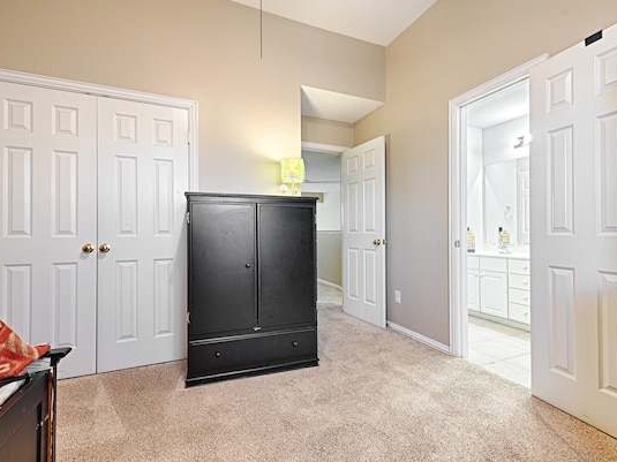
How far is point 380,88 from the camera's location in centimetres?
364

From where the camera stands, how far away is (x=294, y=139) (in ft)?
10.6

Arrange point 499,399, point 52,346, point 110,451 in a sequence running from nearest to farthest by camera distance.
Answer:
point 110,451 → point 499,399 → point 52,346

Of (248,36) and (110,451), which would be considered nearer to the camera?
(110,451)

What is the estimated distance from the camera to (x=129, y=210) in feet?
8.66

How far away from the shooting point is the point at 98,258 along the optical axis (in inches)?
100

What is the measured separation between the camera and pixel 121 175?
8.61 feet

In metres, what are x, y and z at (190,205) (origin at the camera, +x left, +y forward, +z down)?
(0.80, 2.33, -0.17)

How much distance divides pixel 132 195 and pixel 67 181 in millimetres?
412

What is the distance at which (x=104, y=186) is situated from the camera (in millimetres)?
2572

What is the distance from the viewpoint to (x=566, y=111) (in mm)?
1826

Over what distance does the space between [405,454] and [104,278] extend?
7.66 ft

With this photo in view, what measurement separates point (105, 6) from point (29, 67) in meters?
0.71

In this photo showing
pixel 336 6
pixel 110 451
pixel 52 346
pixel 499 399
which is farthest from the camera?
pixel 336 6

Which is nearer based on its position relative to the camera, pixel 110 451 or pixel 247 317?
pixel 110 451

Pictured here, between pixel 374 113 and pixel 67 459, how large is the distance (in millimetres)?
3830

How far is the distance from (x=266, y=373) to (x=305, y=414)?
629 millimetres

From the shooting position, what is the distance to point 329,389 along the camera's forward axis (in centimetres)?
218

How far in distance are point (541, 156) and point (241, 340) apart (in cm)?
229

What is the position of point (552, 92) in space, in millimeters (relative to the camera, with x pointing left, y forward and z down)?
(-1416, 1909, -800)

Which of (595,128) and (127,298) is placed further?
(127,298)

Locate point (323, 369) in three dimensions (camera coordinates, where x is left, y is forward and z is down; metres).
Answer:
(-0.12, 2.52, 1.05)

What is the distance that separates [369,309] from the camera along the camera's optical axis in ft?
12.4
